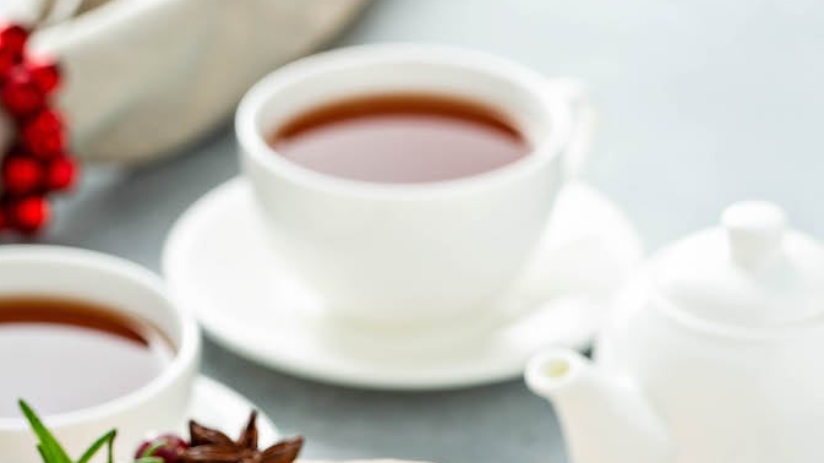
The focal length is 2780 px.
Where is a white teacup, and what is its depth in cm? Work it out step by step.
Location: (409, 218)
Opposite edges: (256, 197), (573, 165)
Apparent span = √((573 − 256)² + (197 − 165)²) = 319 px
Real span ≈ 10.1 cm
Depth = focal length × real span / apparent span = 2780 × 10.1 / 319 = 88.0 cm
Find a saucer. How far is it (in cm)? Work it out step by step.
Location: (396, 355)
Opposite edges: (175, 293), (607, 298)
Apparent span = √((607 − 175)² + (298 − 293)²) = 432 px
Real span ≈ 14.2 cm
Depth = focal length × real span / apparent span = 2780 × 14.2 / 432 = 91.4 cm
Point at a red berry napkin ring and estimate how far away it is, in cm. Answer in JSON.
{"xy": [27, 115], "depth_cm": 95.2}
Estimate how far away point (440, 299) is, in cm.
88.5
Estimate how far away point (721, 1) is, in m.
1.161
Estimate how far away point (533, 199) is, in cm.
87.5
